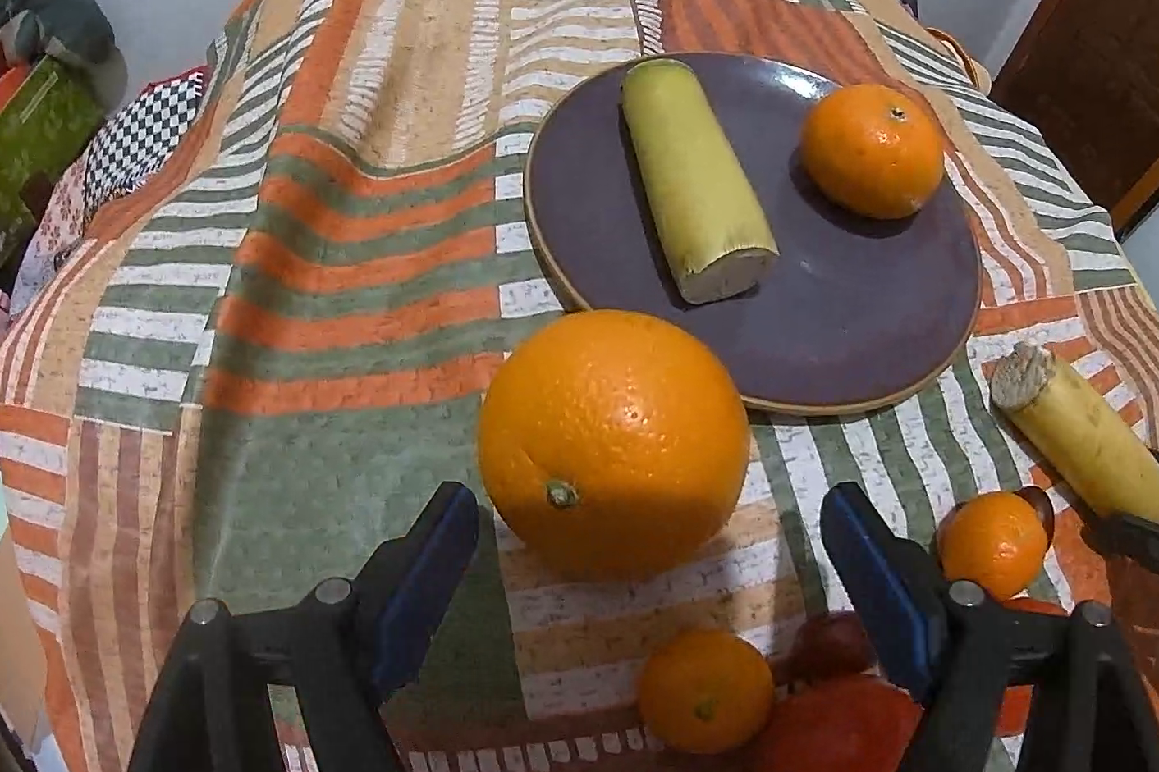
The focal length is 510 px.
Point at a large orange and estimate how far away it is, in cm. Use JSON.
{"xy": [616, 433], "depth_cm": 10.0}
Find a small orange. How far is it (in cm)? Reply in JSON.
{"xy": [707, 685], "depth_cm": 9.8}
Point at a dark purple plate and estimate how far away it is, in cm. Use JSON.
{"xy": [862, 308], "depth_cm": 18.0}
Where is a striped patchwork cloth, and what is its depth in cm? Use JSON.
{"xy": [255, 367], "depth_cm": 13.3}
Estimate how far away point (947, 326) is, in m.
0.17
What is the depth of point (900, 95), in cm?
18.0
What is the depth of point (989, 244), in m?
0.21
